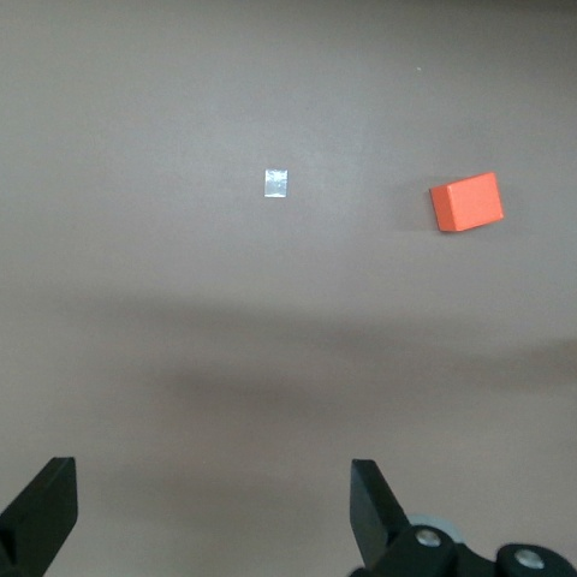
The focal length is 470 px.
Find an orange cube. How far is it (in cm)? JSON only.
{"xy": [469, 203], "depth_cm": 47.3}
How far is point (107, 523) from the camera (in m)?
0.588
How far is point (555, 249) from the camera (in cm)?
52.2
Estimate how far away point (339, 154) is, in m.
0.516
